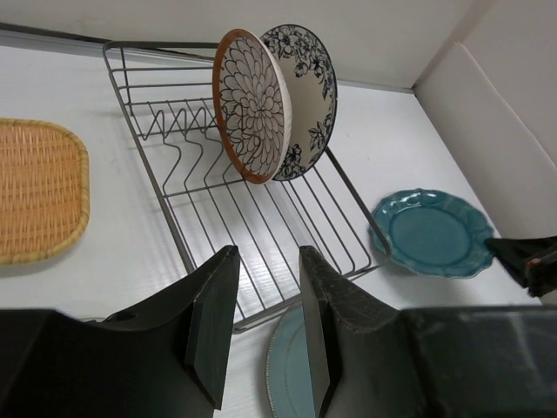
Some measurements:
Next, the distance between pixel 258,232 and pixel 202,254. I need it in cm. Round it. 9 cm
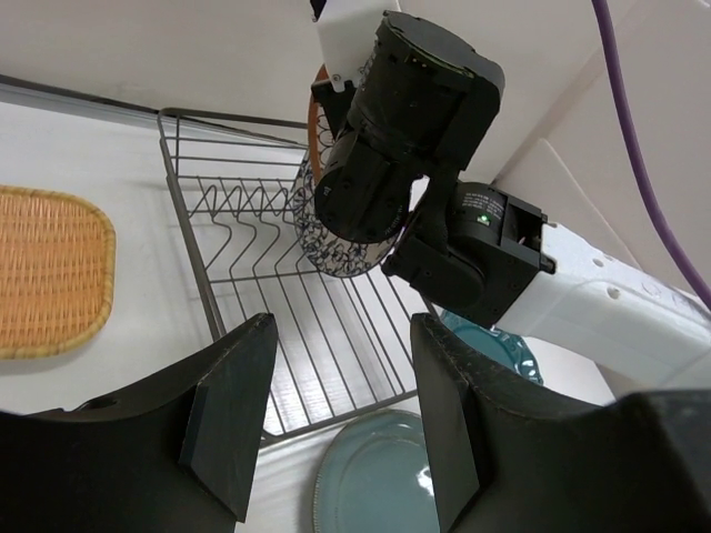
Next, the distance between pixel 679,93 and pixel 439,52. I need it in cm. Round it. 78 cm
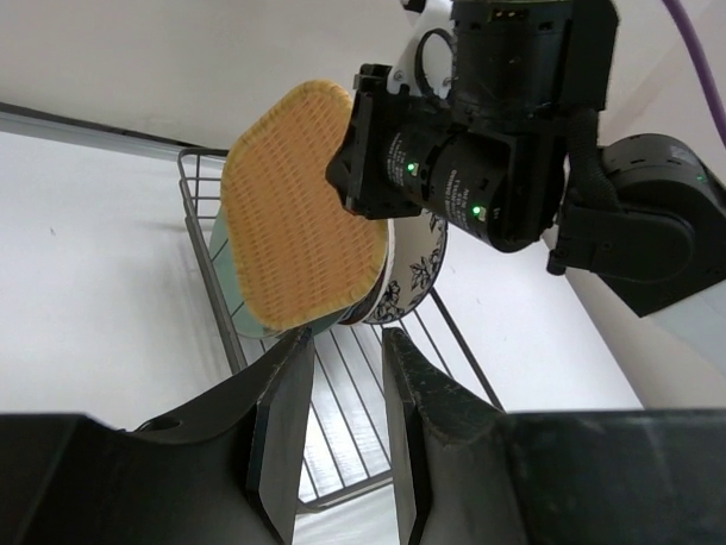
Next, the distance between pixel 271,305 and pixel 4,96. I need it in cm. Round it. 45 cm
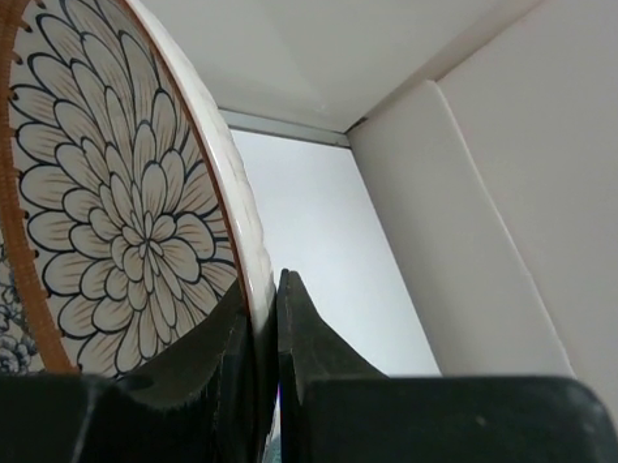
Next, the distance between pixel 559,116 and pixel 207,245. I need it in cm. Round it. 61 cm
